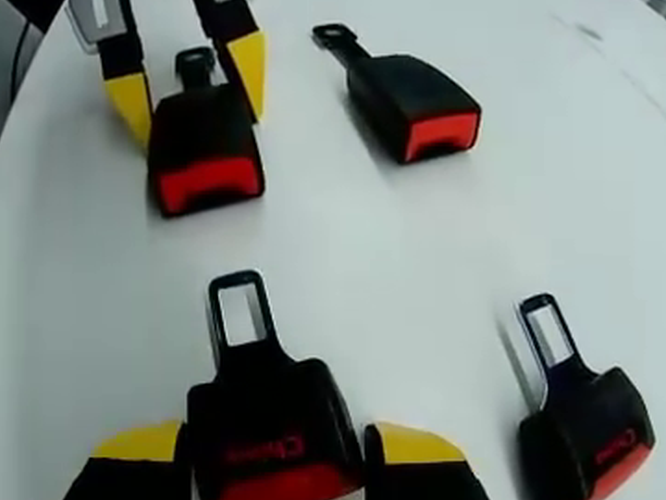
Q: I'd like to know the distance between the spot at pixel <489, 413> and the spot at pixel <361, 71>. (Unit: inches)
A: 7.0 inches
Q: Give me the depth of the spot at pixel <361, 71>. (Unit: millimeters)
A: 200 millimeters
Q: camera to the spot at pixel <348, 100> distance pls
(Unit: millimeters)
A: 220 millimeters
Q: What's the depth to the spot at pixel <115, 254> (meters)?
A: 0.157 meters
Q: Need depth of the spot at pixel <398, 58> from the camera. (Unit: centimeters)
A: 20.7 centimeters
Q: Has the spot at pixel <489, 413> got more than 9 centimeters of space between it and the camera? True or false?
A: true
